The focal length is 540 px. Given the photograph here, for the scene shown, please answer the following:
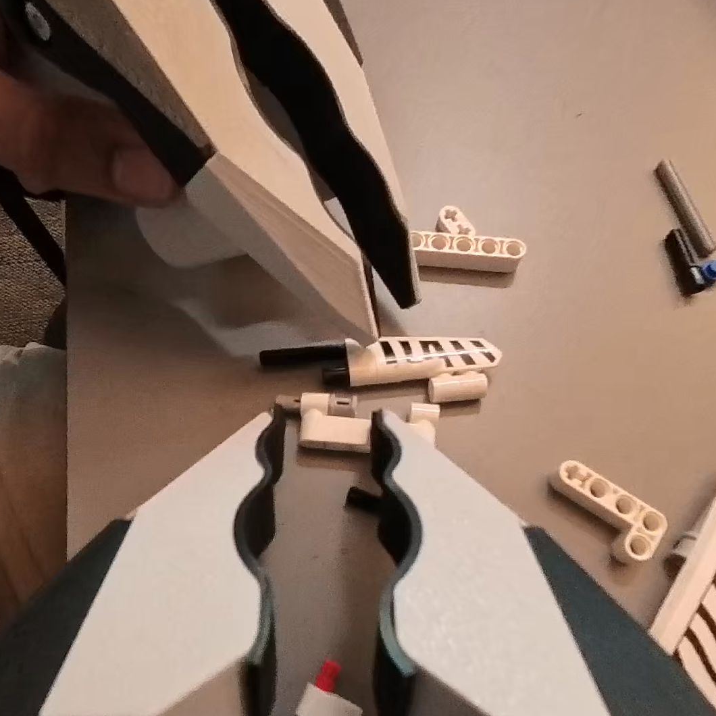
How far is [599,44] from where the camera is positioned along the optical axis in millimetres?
249

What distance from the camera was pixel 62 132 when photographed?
0.476 feet

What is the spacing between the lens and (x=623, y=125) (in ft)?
0.752

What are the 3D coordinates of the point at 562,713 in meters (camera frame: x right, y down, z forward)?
(0.024, 0.043, 0.058)

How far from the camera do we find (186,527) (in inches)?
3.40

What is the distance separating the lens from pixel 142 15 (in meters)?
0.123

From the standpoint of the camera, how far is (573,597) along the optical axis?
76 mm

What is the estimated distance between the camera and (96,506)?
148 millimetres

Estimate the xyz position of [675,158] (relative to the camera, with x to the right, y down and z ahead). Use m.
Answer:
(0.114, -0.066, 0.222)

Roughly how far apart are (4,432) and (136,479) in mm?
107

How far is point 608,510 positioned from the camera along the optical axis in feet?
0.484

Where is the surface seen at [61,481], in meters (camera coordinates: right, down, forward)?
(-0.122, 0.053, 0.210)

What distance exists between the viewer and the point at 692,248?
20.2 cm
